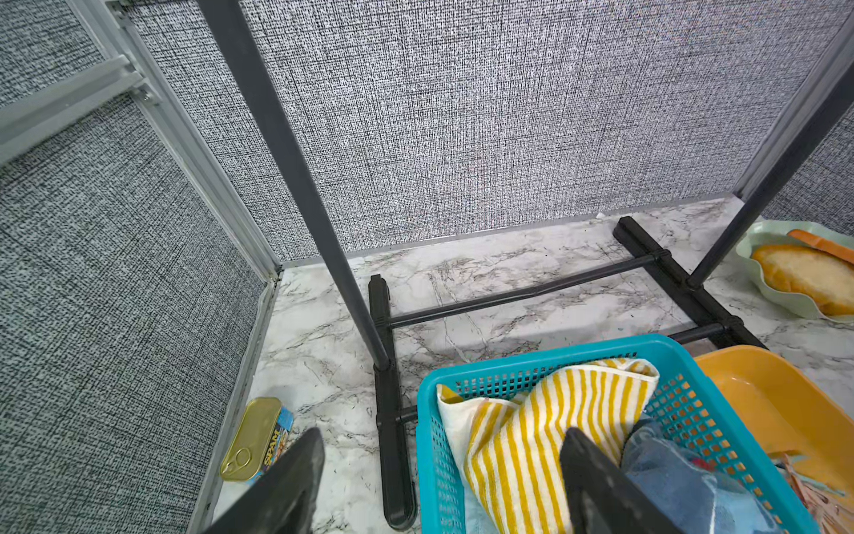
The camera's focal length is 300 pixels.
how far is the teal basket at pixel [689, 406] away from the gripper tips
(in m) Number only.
0.417
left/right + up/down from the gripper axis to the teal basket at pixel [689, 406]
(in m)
right 0.306 and down 0.211
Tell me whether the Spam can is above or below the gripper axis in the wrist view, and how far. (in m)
down 0.276
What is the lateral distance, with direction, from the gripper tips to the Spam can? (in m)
left 0.232
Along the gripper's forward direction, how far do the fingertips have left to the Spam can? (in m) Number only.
0.183
